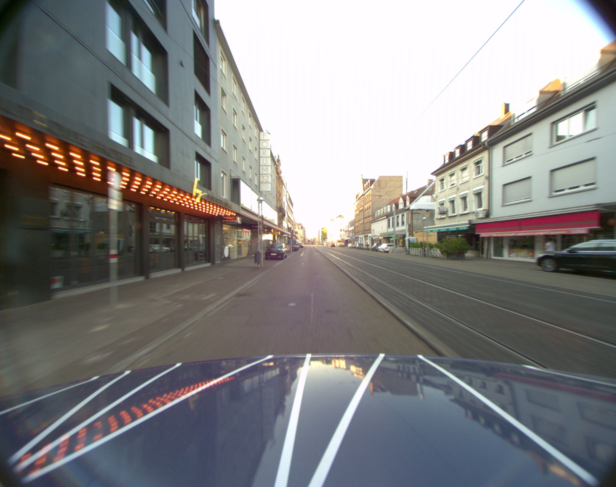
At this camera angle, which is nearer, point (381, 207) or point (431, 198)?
point (431, 198)

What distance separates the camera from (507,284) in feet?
26.4

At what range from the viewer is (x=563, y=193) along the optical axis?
14.2m

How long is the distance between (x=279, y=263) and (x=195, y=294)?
33.3 feet

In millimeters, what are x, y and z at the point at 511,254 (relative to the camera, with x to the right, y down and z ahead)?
(16490, 694, 17618)

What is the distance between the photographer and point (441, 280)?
29.1 ft

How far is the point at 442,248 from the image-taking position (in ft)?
65.8

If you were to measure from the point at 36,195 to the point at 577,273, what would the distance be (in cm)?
2143

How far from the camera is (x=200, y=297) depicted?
6787mm

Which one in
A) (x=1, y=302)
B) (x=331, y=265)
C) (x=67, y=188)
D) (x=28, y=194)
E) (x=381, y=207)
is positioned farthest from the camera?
(x=381, y=207)

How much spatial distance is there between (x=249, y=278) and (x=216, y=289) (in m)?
2.75

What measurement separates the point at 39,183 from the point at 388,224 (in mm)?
47098

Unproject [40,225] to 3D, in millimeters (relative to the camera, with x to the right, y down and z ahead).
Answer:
(-6429, -486, 5174)

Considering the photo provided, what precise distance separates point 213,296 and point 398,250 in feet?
103

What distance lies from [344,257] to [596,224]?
1680cm

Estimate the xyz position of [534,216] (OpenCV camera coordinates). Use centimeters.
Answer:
(1486, -197, 1429)

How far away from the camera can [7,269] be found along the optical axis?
4720 mm

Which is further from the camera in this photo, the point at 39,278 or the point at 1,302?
the point at 39,278

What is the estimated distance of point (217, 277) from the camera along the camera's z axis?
34.0 feet

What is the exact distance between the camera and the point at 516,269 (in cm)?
1296

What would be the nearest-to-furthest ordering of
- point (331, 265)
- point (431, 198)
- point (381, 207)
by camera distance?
point (331, 265) → point (431, 198) → point (381, 207)

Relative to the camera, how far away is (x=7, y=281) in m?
4.69

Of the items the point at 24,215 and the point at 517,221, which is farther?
the point at 517,221
